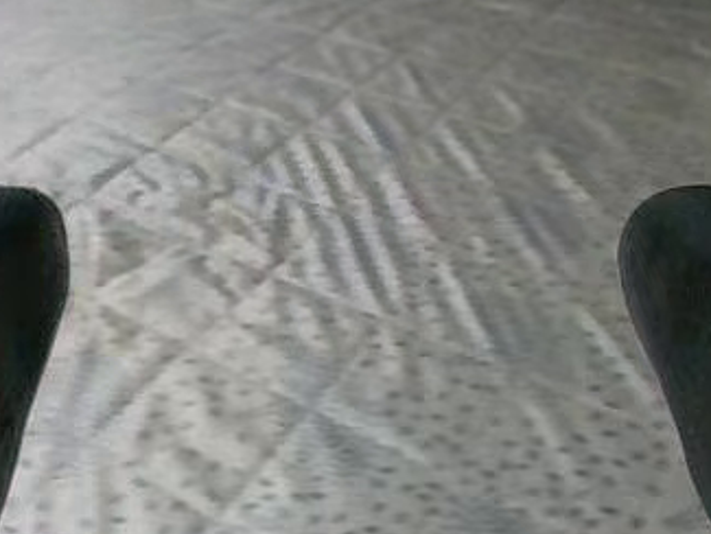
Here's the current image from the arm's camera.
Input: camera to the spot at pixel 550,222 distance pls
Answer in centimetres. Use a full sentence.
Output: From where the picture was taken, the spot at pixel 550,222 is about 72.4 cm away.
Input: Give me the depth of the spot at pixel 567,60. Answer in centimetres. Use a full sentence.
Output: The estimated depth of the spot at pixel 567,60 from the camera is 94.2 cm.
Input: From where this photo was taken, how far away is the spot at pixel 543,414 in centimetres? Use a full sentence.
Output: The distance from the camera to the spot at pixel 543,414 is 57.3 cm.
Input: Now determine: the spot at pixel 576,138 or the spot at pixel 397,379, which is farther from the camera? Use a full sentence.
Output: Between the spot at pixel 397,379 and the spot at pixel 576,138, the one that lies farther from the camera is the spot at pixel 576,138.
